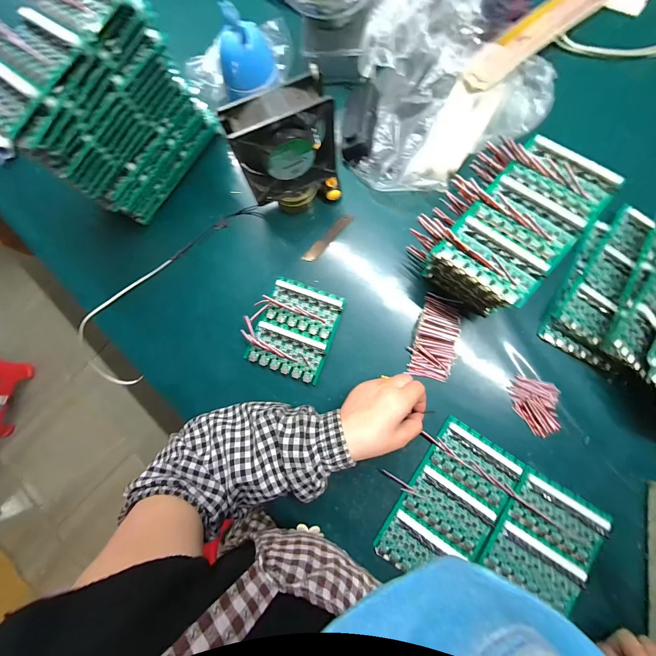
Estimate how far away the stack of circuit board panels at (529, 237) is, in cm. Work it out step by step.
Opposite edges: (567, 148), (442, 294)
Real size ~ 23.7 cm
Apparent size = sqrt((567 - 442)**2 + (294 - 148)**2) = 192 px
Focal length ~ 290 px
Distance from the camera = focal length * real size / apparent size = 290 * 23.7 / 192 = 35.8 cm
